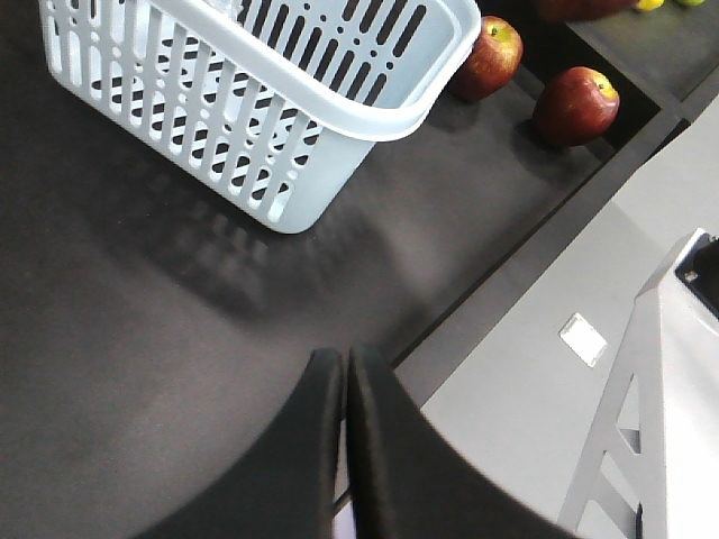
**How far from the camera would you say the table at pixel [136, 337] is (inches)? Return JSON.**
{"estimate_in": 12.7}

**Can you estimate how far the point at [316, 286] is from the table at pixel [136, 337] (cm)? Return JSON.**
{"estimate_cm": 12.5}

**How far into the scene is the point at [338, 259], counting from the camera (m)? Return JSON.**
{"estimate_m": 0.416}

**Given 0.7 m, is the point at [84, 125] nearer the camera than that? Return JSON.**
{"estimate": true}

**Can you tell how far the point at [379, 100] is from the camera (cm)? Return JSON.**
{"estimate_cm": 46.1}

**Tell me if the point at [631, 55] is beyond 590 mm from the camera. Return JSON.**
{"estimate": true}

